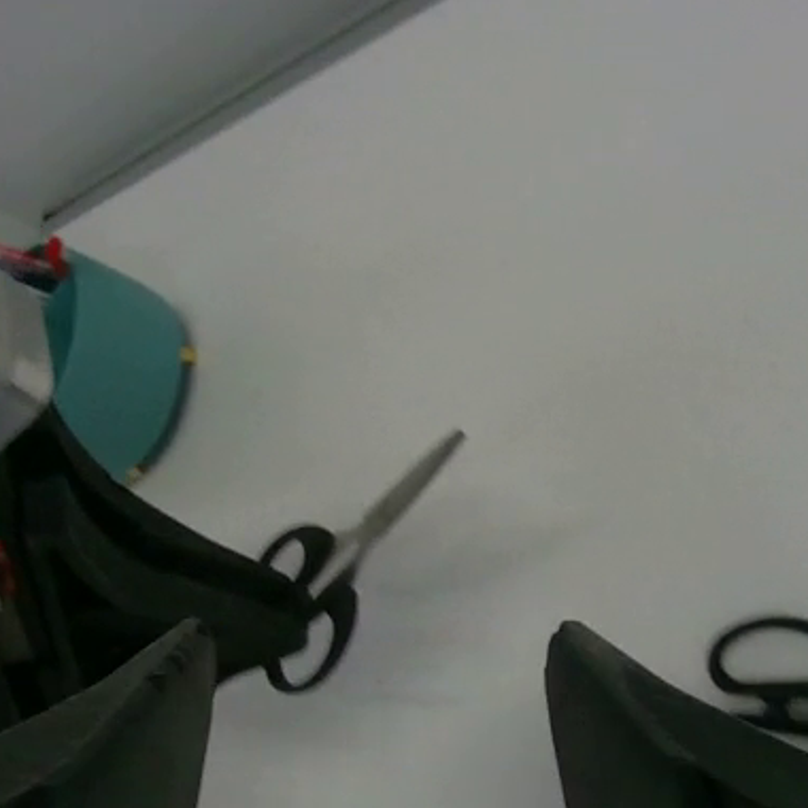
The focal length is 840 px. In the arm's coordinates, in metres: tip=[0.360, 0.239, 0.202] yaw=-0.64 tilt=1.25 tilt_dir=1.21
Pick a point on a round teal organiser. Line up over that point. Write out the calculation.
Round teal organiser: at (122, 351)
Going straight down, the gripper lands at: (759, 706)
Gap right in the picture ≈ -0.322 m
Gap up in the picture ≈ 0.228 m
Picture right, in the arm's axes = (cos(yaw), sin(yaw)) = (cos(-0.64), sin(-0.64)) = (0.802, -0.597)
Picture up, in the arm's axes = (-sin(yaw), cos(yaw)) = (0.597, 0.802)
Move = gap right * picture right + gap up * picture up = -0.322 * (0.802, -0.597) + 0.228 * (0.597, 0.802) = (-0.122, 0.375) m
New position = tip + move = (0.360, 0.239) + (-0.122, 0.375) = (0.238, 0.614) m
Distance to move = sqrt((-0.122)^2 + 0.375^2) = 0.394 m
Lined up already (within 0.02 m)? 0.394 >= 0.02, so no
